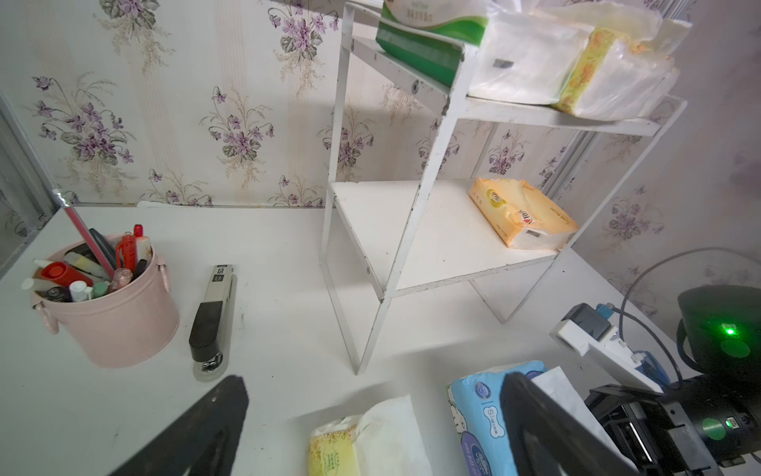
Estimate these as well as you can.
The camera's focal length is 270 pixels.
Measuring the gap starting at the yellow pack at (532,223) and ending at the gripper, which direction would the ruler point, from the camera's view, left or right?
left
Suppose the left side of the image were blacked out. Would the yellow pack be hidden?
no
